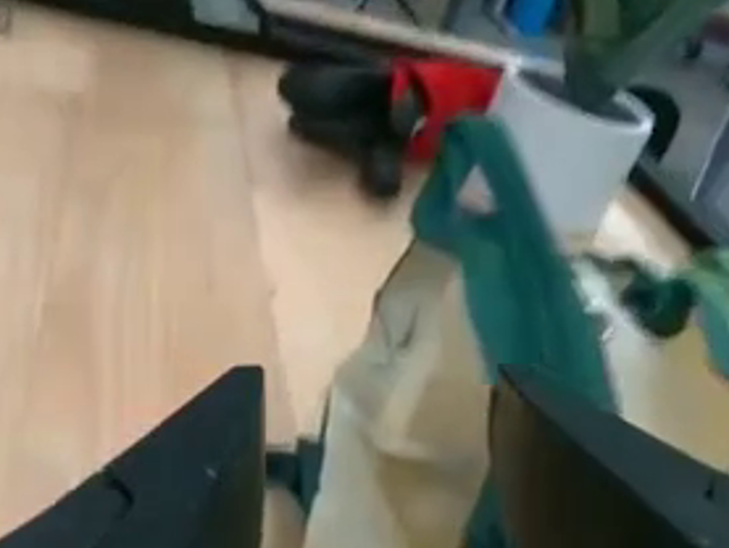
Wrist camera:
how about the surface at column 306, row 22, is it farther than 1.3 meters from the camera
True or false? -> false
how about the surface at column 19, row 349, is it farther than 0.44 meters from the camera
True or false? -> false
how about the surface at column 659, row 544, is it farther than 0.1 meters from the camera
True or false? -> false
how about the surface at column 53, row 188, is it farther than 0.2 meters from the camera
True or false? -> true
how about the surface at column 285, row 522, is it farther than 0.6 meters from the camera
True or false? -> false
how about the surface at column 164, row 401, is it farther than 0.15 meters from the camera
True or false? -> true
